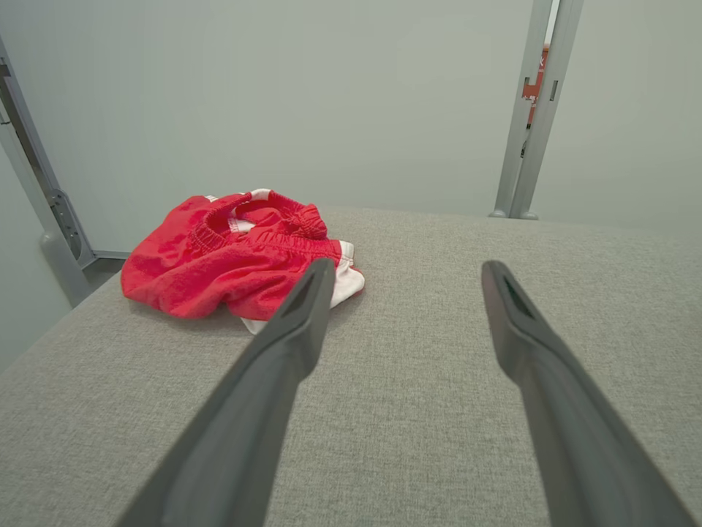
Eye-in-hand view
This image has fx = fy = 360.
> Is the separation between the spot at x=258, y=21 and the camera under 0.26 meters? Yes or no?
no
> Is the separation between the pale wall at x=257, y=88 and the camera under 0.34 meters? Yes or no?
no
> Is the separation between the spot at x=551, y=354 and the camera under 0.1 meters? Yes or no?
yes
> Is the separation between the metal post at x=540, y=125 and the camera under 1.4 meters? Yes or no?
yes
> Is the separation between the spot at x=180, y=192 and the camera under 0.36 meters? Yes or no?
no
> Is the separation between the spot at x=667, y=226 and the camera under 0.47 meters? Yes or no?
no
